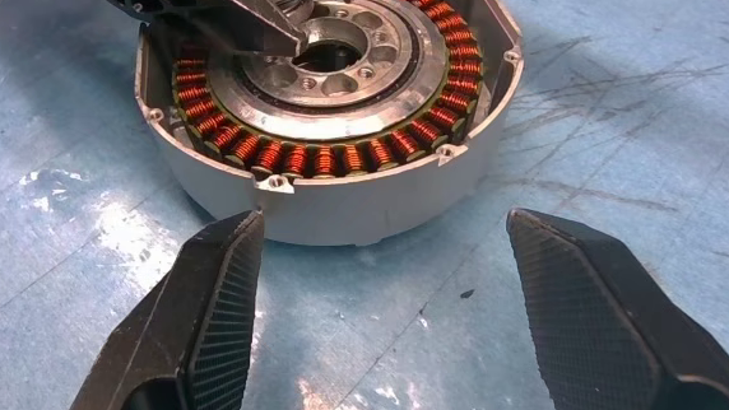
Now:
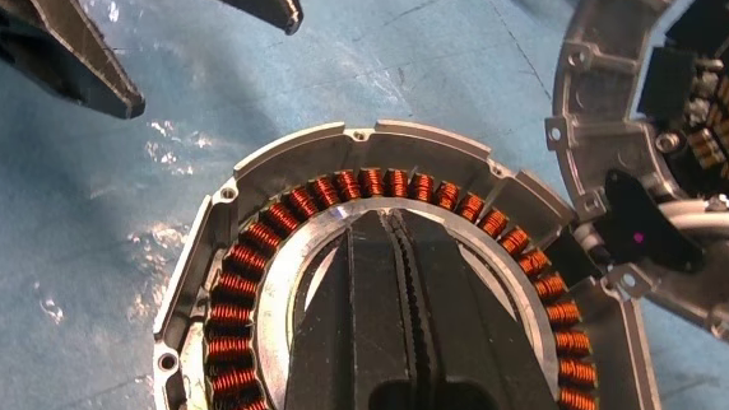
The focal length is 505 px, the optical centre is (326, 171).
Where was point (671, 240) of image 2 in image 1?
out of view
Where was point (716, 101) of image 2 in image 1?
out of view
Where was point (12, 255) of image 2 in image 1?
[23, 161]
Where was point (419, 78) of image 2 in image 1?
out of view
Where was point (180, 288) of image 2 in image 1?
[151, 84]
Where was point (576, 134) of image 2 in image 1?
out of view
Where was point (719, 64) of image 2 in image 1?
out of view
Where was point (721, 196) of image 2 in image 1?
out of view
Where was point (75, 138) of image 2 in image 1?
[34, 76]
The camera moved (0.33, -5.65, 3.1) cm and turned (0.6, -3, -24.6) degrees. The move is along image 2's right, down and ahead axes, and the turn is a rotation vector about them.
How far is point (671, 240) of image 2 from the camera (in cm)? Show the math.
Match in image 1: out of view, so can't triangulate
Depth by eye ~ 9.8 cm
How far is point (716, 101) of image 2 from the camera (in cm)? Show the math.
Match in image 1: out of view, so can't triangulate
Depth by eye ~ 9.3 cm
